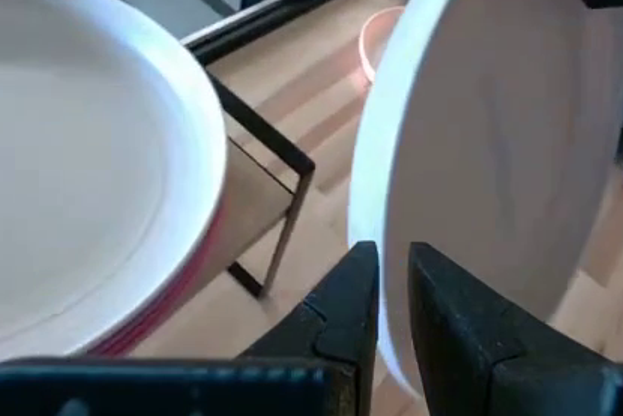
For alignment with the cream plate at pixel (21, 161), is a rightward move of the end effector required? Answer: no
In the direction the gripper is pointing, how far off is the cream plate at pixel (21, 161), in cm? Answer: roughly 9.2 cm
